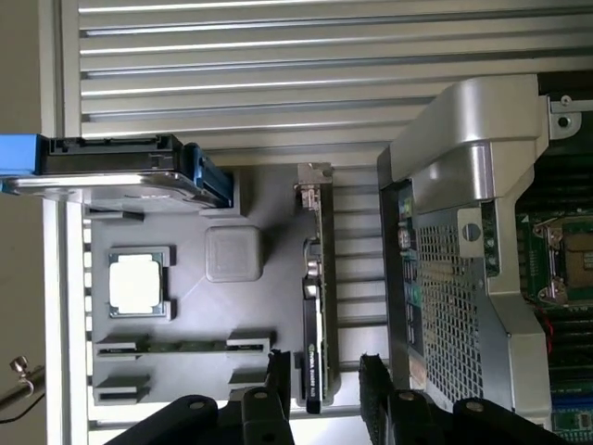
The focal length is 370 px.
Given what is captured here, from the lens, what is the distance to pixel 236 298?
0.325 m

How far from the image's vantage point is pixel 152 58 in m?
0.342

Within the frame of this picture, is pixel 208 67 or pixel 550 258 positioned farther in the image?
pixel 208 67

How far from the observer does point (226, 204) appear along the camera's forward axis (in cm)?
29.7

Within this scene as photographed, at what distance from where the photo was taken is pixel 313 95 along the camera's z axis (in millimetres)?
340

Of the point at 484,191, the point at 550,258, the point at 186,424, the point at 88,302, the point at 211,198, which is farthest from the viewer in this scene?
the point at 88,302

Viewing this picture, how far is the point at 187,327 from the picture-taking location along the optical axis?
32.3cm

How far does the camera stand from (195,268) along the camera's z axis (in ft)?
1.066

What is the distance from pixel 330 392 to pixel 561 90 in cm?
23.9

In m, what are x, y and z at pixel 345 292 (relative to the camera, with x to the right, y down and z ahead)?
(0.045, 0.060, 0.332)

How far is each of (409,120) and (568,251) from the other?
17.9 centimetres

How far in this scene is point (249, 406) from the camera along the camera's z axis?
0.091 meters

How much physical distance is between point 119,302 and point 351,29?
0.326m

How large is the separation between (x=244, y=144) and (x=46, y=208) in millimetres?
191

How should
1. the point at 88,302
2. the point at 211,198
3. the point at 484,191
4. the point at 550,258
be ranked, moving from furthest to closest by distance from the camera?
the point at 88,302, the point at 550,258, the point at 211,198, the point at 484,191

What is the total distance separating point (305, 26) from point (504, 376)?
0.326 meters

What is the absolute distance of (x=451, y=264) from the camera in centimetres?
21.6

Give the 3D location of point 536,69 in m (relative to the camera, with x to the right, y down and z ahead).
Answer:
(0.229, -0.149, 0.344)

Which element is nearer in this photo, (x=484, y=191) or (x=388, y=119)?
(x=484, y=191)

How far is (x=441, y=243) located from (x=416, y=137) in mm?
68

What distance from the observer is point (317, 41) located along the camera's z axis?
1.125ft

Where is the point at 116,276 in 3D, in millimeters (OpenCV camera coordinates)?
(-154, 43, 310)

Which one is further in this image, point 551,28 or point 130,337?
point 551,28
